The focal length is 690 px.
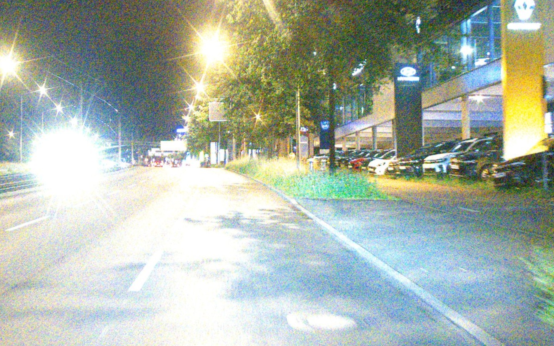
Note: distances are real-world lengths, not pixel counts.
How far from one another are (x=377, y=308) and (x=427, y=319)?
58cm

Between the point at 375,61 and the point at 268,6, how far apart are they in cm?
450

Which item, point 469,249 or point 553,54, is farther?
point 553,54

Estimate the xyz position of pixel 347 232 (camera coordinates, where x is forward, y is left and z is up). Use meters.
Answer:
(13.55, -1.36, -1.11)

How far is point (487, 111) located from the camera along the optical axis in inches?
2117

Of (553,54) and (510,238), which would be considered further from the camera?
(553,54)

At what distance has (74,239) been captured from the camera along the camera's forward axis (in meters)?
12.3

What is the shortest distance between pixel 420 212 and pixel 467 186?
10161 mm

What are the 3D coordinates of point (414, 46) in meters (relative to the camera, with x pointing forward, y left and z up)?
(21.68, -4.25, 3.76)

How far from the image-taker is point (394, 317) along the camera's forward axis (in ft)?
22.2

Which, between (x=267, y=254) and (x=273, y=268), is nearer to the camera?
(x=273, y=268)

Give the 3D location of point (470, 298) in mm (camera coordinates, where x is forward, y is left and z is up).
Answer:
(7418, -2019, -1252)

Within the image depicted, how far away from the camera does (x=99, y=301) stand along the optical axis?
7.19m

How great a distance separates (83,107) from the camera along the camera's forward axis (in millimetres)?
57398

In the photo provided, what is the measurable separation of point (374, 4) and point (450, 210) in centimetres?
966

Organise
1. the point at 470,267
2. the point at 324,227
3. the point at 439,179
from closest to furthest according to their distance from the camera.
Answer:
the point at 470,267 → the point at 324,227 → the point at 439,179

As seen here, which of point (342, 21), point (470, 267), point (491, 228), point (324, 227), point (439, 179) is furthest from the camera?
point (439, 179)

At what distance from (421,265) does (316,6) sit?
13573 millimetres

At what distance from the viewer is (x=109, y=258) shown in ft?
33.3

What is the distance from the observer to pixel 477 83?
36.5 meters

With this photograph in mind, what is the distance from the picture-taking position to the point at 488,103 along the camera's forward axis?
155 ft

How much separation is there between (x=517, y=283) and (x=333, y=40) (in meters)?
13.4

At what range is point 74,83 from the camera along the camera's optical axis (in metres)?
57.0
